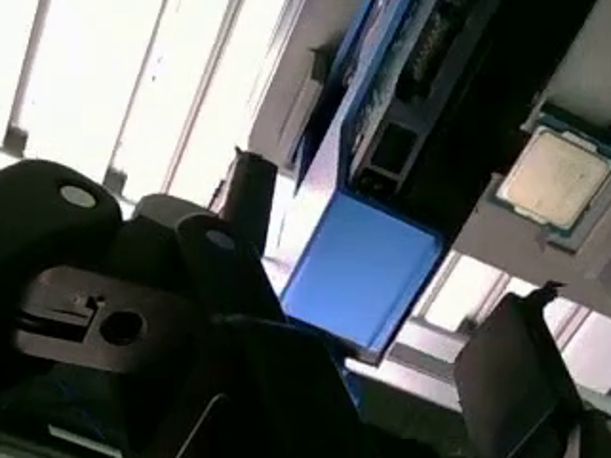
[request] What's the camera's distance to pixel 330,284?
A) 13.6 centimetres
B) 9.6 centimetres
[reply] A) 13.6 centimetres
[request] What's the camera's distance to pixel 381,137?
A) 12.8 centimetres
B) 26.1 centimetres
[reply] A) 12.8 centimetres
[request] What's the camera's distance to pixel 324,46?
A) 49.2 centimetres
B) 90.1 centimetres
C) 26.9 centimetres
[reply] C) 26.9 centimetres
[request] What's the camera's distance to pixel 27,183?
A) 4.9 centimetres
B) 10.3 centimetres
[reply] B) 10.3 centimetres
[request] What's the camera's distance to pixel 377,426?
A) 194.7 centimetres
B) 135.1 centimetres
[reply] B) 135.1 centimetres
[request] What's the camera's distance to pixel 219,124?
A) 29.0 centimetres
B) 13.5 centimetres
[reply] A) 29.0 centimetres
